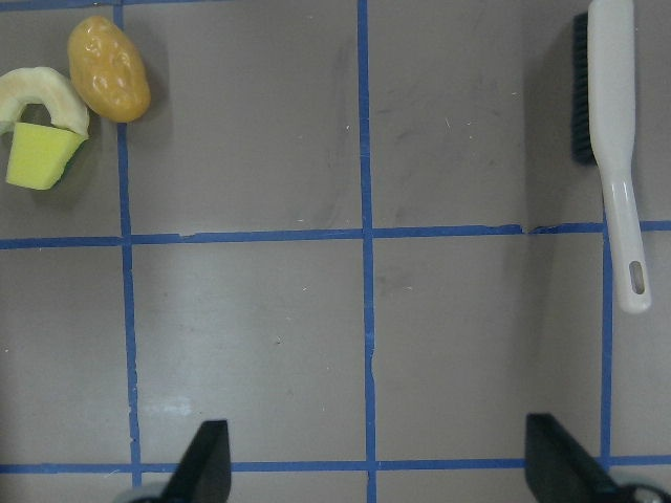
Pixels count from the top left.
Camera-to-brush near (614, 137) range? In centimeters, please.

42.2

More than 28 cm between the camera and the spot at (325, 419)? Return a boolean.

true

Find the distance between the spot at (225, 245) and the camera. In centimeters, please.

48.9

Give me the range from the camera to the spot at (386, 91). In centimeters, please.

47.6

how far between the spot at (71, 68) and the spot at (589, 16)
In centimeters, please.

47.4

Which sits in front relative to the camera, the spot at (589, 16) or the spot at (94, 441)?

spot at (589, 16)

